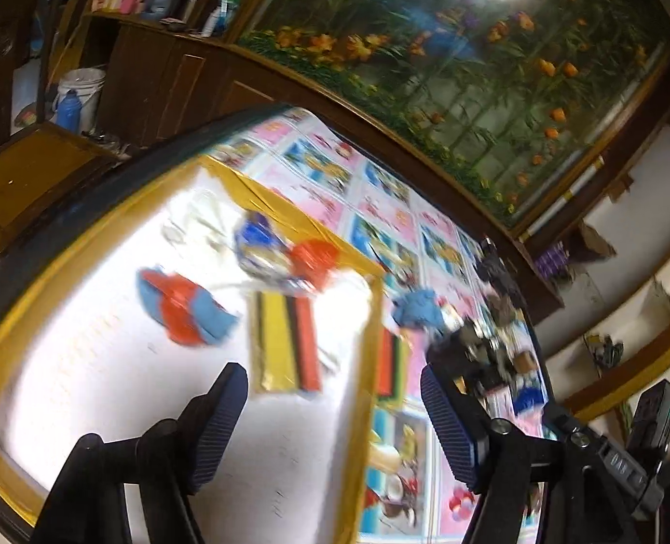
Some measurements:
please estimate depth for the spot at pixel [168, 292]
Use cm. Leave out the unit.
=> 16.8
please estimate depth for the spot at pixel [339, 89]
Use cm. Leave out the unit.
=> 118.7
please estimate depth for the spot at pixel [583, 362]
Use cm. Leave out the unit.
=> 107.6
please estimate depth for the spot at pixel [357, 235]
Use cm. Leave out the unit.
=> 41.8
